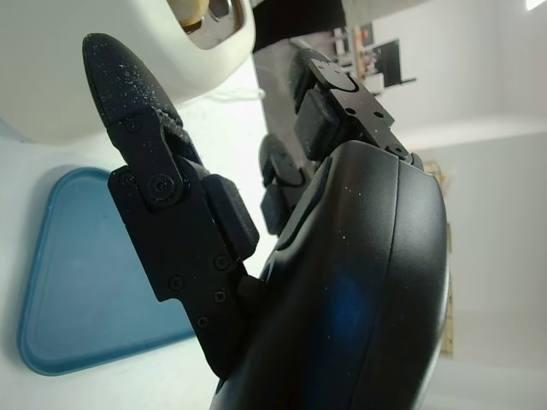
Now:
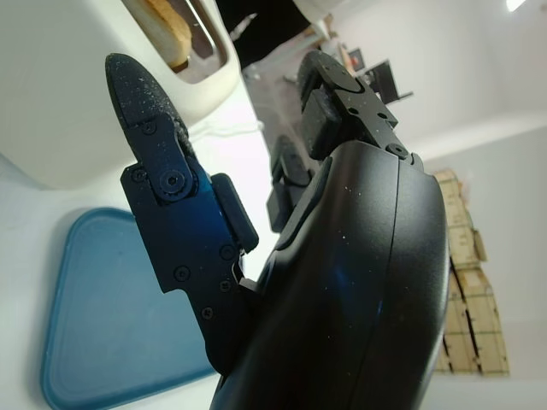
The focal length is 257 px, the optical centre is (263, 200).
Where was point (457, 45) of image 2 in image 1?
[469, 36]
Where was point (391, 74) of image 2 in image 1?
[399, 55]
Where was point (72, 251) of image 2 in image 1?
[54, 211]
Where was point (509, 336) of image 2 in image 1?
[459, 322]
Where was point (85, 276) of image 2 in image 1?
[67, 238]
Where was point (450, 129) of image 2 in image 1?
[445, 122]
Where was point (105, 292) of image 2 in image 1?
[87, 256]
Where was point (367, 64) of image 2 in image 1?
[377, 40]
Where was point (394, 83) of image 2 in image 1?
[399, 65]
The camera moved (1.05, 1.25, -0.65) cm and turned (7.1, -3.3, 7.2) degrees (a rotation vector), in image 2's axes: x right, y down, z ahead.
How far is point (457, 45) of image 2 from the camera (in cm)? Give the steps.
Match in image 1: (469, 36)
Lens distortion: small
Corrected for the turn = (469, 36) rotated by (-7.1, 3.3, -7.2) degrees = (458, 48)
Shift in y = 48 - 45 = 3 px, too small to triangulate
Depth: about 267.3 cm
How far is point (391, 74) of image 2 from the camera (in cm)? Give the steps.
Match in image 1: (399, 55)
Lens distortion: small
Corrected for the turn = (399, 55) rotated by (-7.1, 3.3, -7.2) degrees = (392, 75)
Shift in x = 392 - 391 = 1 px, too small to triangulate
Depth: about 295.8 cm
